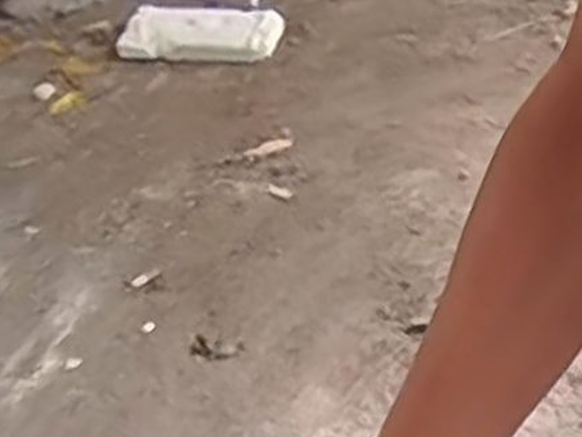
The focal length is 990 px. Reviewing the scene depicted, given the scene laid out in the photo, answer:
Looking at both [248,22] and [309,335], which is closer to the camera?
[309,335]

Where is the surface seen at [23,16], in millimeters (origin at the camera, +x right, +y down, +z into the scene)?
(-384, -291, 1507)

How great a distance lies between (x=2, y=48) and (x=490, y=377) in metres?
1.165

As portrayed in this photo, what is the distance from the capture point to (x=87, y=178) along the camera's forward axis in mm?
1103

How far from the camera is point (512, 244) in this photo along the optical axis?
1.461 feet

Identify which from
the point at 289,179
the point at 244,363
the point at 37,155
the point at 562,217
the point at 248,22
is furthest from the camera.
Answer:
the point at 248,22

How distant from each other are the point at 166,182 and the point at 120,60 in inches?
13.83

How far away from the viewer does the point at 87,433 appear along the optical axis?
2.433 ft

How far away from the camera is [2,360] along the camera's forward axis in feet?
2.751

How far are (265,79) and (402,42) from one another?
179 mm

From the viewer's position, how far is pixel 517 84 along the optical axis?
3.916 feet

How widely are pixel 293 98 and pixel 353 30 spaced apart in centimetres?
16.4

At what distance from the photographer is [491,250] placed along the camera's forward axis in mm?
451

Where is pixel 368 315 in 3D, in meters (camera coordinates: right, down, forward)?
(0.065, 0.081, 0.824)

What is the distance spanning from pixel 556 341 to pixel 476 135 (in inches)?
24.56

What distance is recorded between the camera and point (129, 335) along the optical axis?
83.7cm

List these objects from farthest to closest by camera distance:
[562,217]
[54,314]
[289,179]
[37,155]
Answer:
1. [37,155]
2. [289,179]
3. [54,314]
4. [562,217]

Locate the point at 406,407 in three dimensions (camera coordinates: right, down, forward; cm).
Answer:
(5.5, 9.1, 47.1)

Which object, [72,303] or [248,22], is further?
[248,22]

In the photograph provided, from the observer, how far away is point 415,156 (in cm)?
102.5

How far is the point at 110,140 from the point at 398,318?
504 mm

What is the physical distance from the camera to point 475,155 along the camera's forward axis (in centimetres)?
102.5
